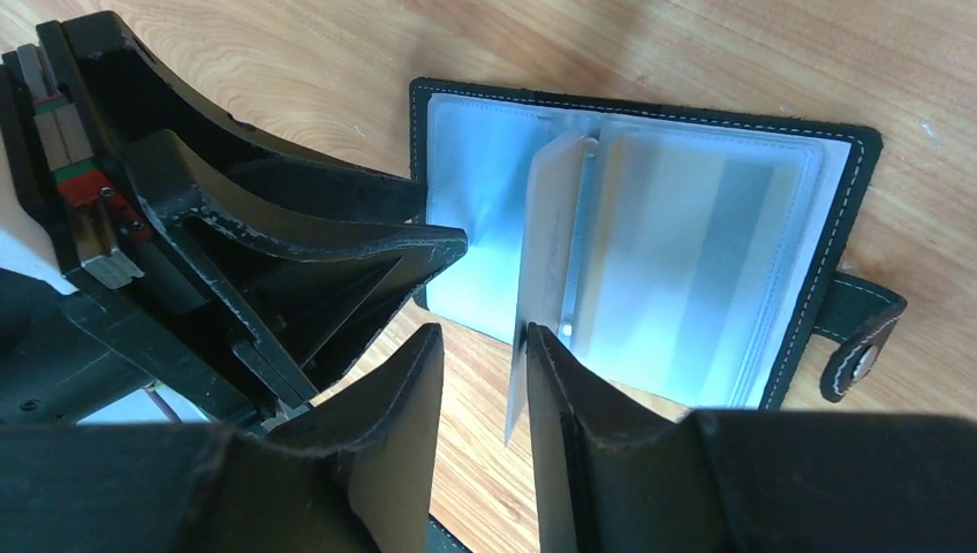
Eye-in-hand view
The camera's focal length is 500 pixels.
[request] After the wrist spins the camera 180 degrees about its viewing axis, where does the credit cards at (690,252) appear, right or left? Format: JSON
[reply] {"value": "left"}
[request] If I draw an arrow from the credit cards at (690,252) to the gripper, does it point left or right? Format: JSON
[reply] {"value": "left"}
